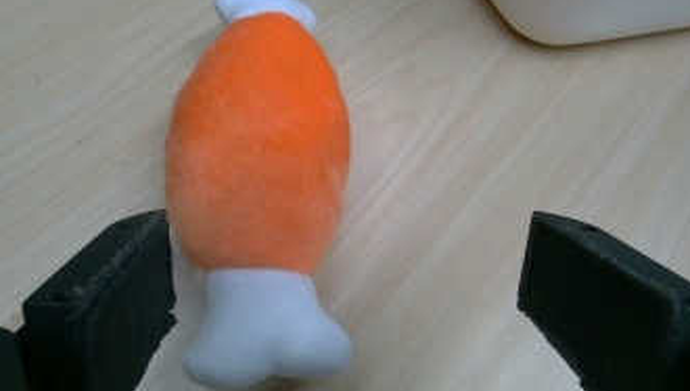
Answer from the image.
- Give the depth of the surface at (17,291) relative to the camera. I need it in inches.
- 6.7 inches
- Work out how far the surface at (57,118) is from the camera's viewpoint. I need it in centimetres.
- 21.6 centimetres
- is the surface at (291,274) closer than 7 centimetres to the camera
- no
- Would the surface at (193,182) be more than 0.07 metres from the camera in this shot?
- yes
